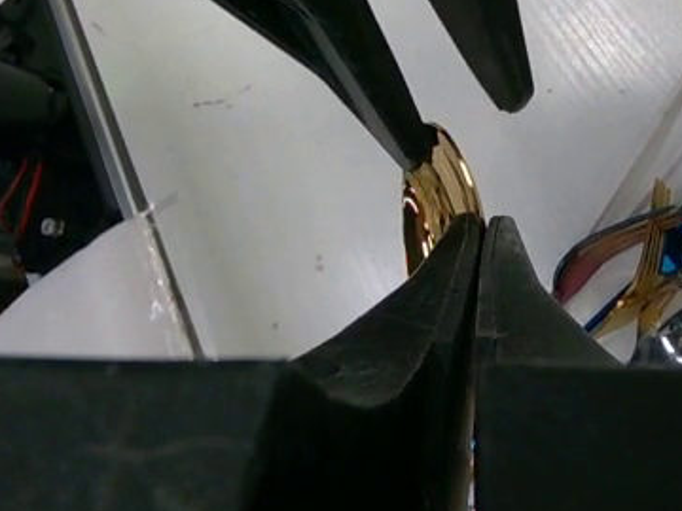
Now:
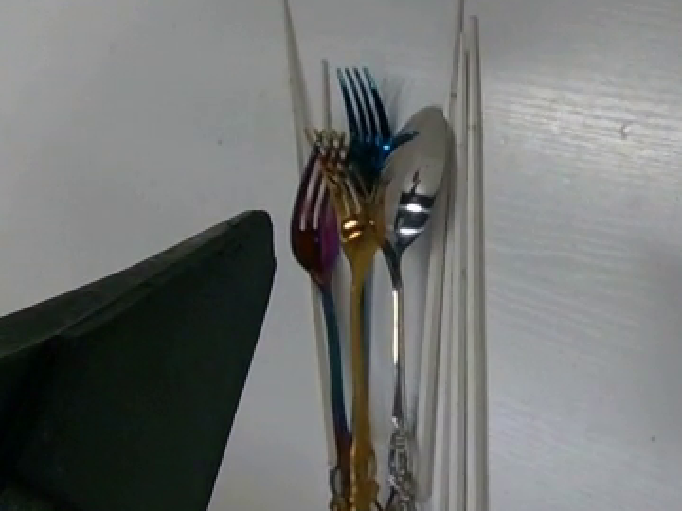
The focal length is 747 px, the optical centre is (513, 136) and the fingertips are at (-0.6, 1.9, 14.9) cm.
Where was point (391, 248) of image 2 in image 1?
[643, 344]
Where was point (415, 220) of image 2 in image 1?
out of view
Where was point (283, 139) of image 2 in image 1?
[617, 151]
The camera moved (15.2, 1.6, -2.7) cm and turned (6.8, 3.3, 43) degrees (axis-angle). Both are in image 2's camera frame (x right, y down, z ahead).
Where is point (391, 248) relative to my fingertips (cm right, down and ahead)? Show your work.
Same point in image 1: (643, 344)
Lens distortion: small
Corrected for the turn = (643, 344) rotated by (-6.8, -3.3, -43) degrees = (746, 297)
Parallax in x = 746 - 391 = 355 px
Pixels from centre = 746 - 513 = 233 px
Depth = (focal length × move right - pixels from centre × move ahead) / parallax = (747 × 15.2 - 233 × (-2.7)) / 355 = (11354.4 - (-629.1)) / 355 = 11983.5 / 355 = 33.8 cm
Right of the camera = (x - centre x) × depth / focal length = (391 - 513) × 33.8 / 747 = -5.5 cm
Down from the camera = (y - centre y) × depth / focal length = (248 - 136) × 33.8 / 747 = 5.1 cm
Offset = (right, down, depth) - fingertips = (-5.5, 5.1, 33.8) - (-0.6, 1.9, 14.9) = (-4.9, 3.2, 18.9) cm
Between the fingers? no
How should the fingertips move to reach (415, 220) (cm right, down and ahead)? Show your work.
Same point in image 1: out of view, so can't triangulate
Depth ≈ 33.3 cm
Right of the camera = (x - centre x) × depth / focal length = (415 - 513) × 33.3 / 747 = -4.4 cm
Down from the camera = (y - centre y) × depth / focal length = (220 - 136) × 33.3 / 747 = 3.7 cm
Offset = (right, down, depth) - fingertips = (-4.4, 3.7, 33.3) - (-0.6, 1.9, 14.9) = (-3.8, 1.8, 18.4) cm
Between the fingers? no
